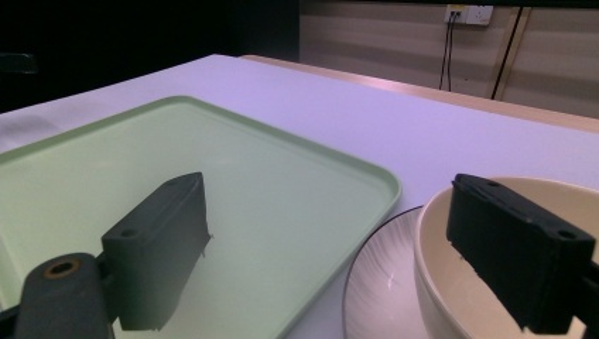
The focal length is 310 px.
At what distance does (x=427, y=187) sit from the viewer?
0.275 m

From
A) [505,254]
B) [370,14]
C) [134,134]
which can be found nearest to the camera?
[505,254]

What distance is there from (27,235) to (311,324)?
0.239m

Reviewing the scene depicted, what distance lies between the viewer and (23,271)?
21.5 cm

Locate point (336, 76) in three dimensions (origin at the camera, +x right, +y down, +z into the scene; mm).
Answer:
(72, -176, 585)

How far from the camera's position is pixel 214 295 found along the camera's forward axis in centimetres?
19.3

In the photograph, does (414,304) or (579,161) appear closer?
(414,304)

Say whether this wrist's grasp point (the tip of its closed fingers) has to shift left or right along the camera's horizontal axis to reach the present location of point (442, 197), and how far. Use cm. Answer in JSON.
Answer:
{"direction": "right", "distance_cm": 6.6}

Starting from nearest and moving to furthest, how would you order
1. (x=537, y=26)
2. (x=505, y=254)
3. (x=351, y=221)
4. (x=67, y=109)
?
1. (x=505, y=254)
2. (x=351, y=221)
3. (x=67, y=109)
4. (x=537, y=26)

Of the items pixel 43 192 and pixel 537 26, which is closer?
pixel 43 192

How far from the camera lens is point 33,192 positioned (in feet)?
0.957

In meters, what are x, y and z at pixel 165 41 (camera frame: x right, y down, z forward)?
(-0.406, -0.389, 0.932)

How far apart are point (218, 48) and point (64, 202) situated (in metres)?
0.919

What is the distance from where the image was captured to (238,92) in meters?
0.494

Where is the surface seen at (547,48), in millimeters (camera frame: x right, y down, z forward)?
(960, -466, 1178)

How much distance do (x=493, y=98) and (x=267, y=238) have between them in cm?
149.1

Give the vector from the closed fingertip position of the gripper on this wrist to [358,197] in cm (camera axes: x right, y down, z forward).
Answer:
(4.2, 1.7, 15.1)

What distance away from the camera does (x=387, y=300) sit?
17.9cm

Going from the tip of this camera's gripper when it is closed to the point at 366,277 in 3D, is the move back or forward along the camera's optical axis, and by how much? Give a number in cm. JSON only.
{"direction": "forward", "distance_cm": 6.6}

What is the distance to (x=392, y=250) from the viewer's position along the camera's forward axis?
196 millimetres

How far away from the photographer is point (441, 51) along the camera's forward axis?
4.643ft

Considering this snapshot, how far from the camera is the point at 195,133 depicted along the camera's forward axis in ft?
1.235

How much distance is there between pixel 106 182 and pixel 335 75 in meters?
0.442

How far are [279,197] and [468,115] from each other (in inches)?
10.94

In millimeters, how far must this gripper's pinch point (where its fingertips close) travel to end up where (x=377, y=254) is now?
99

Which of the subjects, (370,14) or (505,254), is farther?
(370,14)

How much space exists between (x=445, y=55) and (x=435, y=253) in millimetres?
1502
